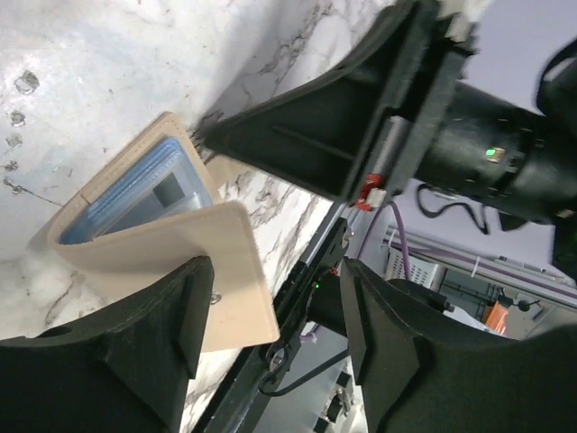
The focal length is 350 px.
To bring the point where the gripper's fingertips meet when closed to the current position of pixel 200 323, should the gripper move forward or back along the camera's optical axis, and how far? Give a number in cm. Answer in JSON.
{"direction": "back", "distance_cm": 2.2}

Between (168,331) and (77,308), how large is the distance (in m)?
0.095

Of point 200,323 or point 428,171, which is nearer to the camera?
point 200,323

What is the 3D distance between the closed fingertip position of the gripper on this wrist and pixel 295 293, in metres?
0.253

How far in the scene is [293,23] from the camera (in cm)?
23.6

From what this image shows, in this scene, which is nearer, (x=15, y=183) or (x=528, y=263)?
(x=15, y=183)

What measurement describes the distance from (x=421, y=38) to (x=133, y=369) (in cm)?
16.8

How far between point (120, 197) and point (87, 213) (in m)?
0.015

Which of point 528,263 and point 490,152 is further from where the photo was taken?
point 528,263

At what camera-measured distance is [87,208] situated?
0.148 meters

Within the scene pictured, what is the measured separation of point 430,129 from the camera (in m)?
0.162

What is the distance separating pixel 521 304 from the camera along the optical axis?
2.587 ft

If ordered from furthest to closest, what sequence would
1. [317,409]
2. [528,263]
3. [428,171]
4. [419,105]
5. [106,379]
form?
[317,409] → [528,263] → [428,171] → [419,105] → [106,379]

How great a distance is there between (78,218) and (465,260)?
0.695 metres

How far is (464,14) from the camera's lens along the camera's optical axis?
0.466ft

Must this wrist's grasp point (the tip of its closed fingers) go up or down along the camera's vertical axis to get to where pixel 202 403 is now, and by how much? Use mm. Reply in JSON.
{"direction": "down", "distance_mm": 135}

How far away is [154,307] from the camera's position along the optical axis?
89 millimetres

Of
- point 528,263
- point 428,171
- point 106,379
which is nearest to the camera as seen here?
point 106,379

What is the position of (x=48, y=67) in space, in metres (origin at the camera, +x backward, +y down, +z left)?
(-0.121, -0.053, 0.084)

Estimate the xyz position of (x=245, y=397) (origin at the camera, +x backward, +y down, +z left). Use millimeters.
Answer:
(-376, 189, 49)

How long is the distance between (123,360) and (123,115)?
0.383 feet

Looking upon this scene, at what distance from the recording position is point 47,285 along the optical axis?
146mm

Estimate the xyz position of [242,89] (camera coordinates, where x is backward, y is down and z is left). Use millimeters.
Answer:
(-213, -79, 30)

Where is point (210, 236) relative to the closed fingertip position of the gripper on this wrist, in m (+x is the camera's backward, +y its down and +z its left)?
(0.013, -0.013, 0.024)

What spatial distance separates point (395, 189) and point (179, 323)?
118 mm

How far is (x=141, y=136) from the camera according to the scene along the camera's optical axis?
0.162 metres

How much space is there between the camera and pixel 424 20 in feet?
0.508
